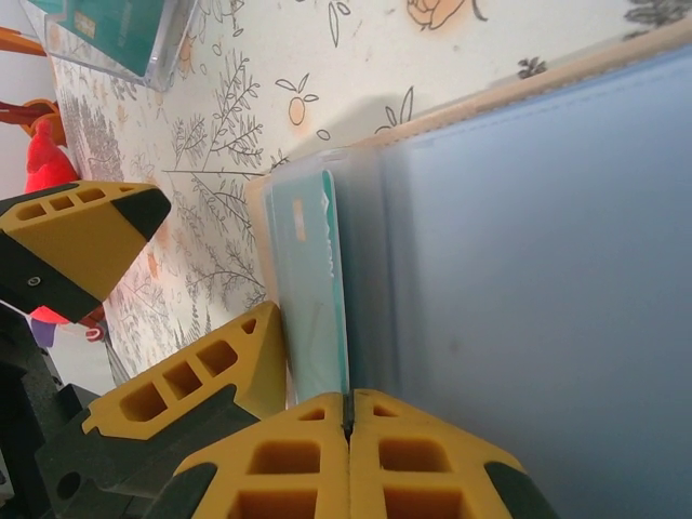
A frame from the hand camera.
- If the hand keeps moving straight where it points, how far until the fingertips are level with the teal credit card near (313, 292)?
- ~2.5 centimeters
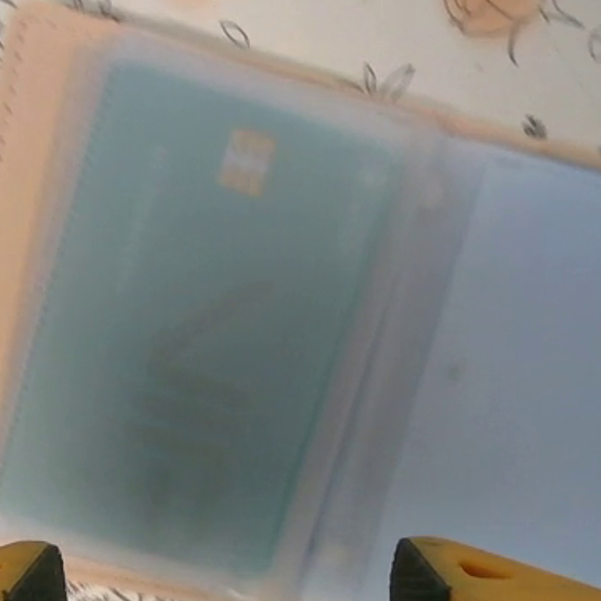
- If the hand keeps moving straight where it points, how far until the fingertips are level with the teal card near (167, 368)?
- ~3.9 centimeters
